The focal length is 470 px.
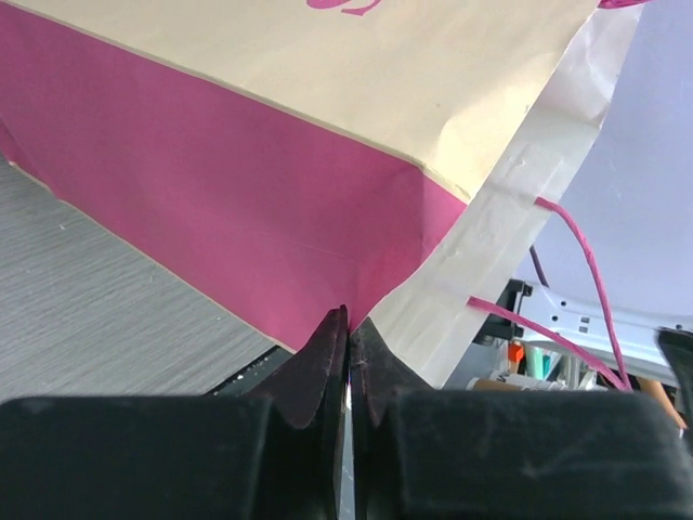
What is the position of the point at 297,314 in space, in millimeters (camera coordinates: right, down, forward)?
(-16, 17, 150)

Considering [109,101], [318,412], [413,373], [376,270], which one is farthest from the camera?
[109,101]

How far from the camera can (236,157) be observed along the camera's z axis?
4.80 inches

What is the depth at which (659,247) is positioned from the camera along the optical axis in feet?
2.29

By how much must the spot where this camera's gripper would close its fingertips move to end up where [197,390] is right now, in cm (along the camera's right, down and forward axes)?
(-12.6, 9.2, 24.8)

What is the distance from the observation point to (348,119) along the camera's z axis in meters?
0.10

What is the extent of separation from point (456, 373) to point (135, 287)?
1.894ft

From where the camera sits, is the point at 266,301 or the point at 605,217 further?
the point at 605,217

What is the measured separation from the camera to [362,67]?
0.11 m

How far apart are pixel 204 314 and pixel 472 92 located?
330 mm

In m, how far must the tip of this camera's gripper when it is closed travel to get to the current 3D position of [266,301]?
0.03

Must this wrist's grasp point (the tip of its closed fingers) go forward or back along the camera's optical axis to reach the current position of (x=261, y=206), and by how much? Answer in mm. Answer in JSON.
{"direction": "back", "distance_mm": 21}

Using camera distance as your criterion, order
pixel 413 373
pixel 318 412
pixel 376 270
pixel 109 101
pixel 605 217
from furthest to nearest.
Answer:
pixel 605 217 → pixel 109 101 → pixel 376 270 → pixel 413 373 → pixel 318 412

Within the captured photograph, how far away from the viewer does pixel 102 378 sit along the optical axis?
0.33 meters

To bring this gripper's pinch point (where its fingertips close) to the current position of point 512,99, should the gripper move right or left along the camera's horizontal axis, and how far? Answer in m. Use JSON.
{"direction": "right", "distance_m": 0.038}

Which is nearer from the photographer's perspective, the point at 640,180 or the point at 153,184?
the point at 153,184

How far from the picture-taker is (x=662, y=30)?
1.927 feet

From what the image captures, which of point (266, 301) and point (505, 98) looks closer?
point (505, 98)

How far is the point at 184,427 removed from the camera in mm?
33

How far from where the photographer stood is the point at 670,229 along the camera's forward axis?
67.6 cm

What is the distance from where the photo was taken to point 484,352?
0.85 meters

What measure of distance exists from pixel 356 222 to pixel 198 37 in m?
0.06

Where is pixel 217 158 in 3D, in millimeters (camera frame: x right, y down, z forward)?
(-35, -27, 126)

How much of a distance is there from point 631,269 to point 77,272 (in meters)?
0.76

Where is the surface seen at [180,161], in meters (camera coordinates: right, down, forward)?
(-0.049, -0.029, 0.137)

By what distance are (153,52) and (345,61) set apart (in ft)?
0.16
